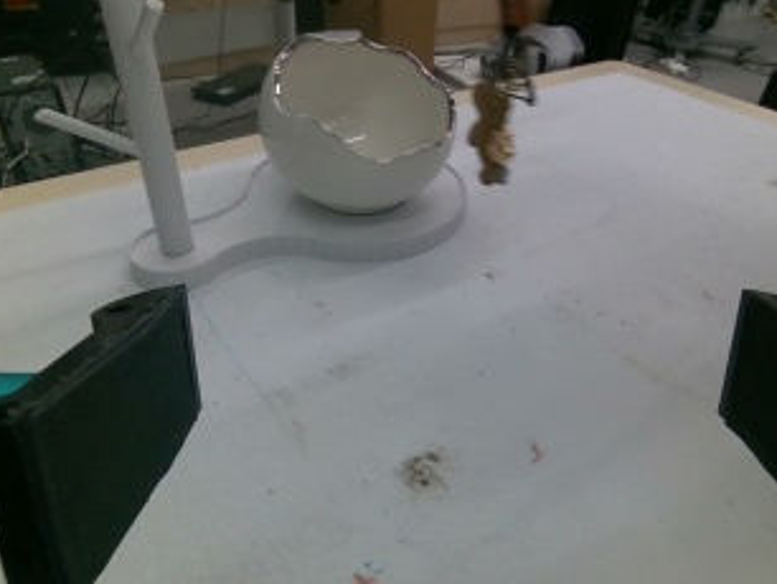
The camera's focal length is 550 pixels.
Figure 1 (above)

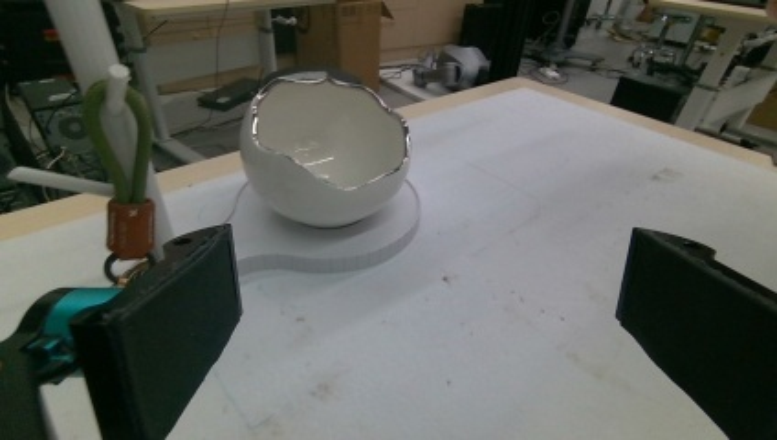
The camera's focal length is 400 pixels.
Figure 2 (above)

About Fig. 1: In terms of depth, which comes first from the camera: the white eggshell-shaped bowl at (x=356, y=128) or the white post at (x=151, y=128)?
the white post

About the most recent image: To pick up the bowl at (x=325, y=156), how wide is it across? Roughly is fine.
around 13 centimetres

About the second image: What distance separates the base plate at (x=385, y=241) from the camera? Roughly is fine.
around 33 centimetres

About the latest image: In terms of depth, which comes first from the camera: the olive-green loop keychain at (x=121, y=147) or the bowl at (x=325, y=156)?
the olive-green loop keychain

